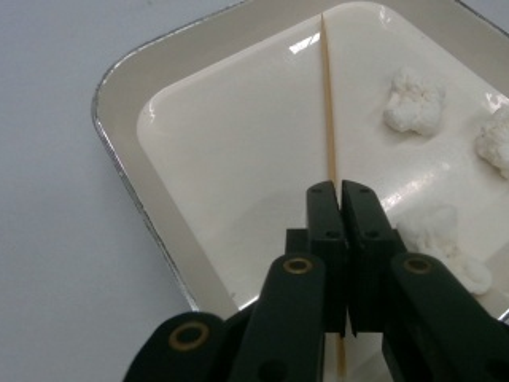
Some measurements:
### Where would you grab the white cotton wad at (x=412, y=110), its right or left side, to pull it in toward the middle of the image?
[A] left [B] right
[A]

### Tapping the white cotton wad on its right edge sends it which way, away from the centre or toward the centre of the image?
[A] away from the centre [B] toward the centre
[B]

